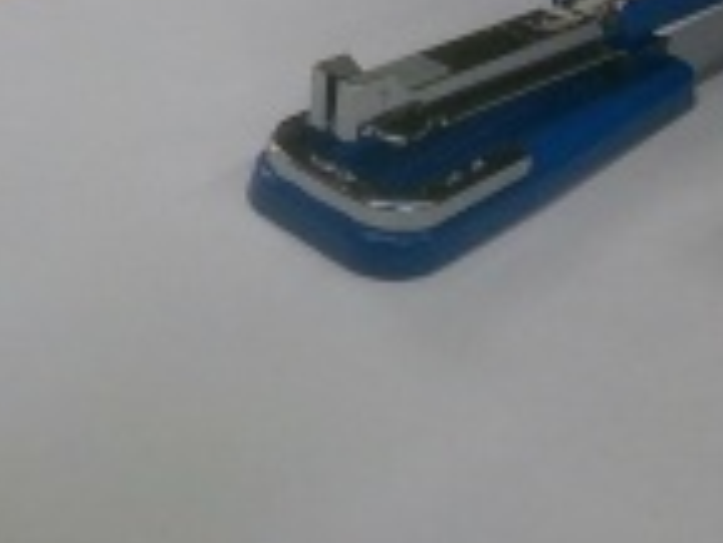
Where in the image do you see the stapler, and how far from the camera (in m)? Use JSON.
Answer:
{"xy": [474, 153], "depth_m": 0.270}

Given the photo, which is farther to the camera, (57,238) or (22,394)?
(57,238)

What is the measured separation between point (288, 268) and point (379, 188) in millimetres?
28

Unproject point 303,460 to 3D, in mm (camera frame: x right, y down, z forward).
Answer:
(-11, 36, 207)

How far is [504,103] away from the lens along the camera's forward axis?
0.28 meters

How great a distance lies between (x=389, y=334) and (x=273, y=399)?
0.03 m

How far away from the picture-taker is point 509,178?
0.27 metres

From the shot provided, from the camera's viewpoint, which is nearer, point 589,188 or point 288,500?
point 288,500

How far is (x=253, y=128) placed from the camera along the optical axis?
0.31 metres

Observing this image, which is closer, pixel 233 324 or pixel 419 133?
pixel 233 324

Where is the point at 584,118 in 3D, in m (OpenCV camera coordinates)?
(0.058, -0.040, 0.296)

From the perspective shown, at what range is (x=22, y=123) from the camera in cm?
30.4

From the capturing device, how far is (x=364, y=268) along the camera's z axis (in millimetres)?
253

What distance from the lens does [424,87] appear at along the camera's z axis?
0.26 m

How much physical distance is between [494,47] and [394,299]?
0.253 ft

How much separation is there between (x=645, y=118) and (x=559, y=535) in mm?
147

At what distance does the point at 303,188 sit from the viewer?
0.26 meters

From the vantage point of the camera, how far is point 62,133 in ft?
0.98
